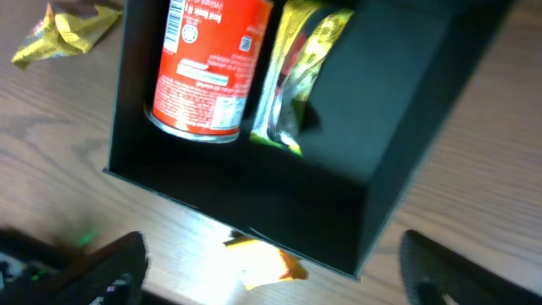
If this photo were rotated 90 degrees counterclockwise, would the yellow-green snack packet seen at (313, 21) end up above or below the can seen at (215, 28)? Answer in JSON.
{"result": "above"}
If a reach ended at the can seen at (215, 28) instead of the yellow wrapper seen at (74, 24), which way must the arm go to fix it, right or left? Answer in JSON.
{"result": "left"}
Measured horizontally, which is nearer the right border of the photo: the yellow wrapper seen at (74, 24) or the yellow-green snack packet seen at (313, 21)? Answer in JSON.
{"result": "the yellow-green snack packet"}
